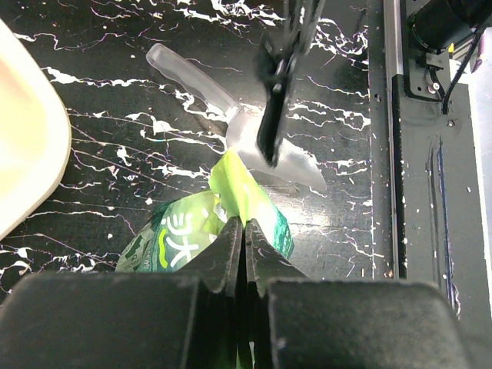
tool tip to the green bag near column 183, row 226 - 4.7 centimeters
